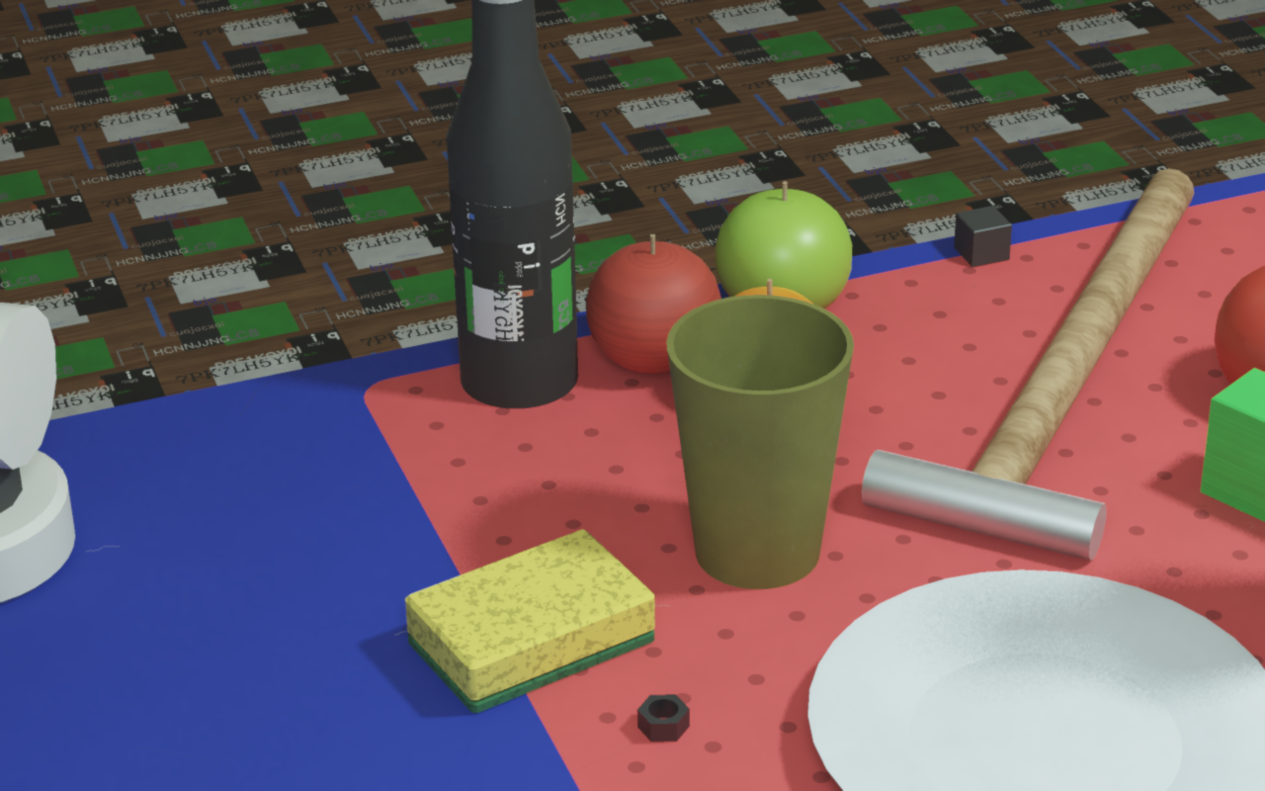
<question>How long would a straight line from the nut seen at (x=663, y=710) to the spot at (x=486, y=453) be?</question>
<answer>0.22 m</answer>
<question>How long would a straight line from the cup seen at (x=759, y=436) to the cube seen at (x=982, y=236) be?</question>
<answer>0.33 m</answer>
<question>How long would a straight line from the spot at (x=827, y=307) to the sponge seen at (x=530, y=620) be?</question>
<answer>0.31 m</answer>
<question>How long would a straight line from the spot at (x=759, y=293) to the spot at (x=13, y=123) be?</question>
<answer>1.75 m</answer>
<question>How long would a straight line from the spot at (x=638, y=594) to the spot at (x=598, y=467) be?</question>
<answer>0.14 m</answer>
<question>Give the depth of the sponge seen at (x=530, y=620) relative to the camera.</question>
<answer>1.22 m</answer>
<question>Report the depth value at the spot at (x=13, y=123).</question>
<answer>2.97 m</answer>
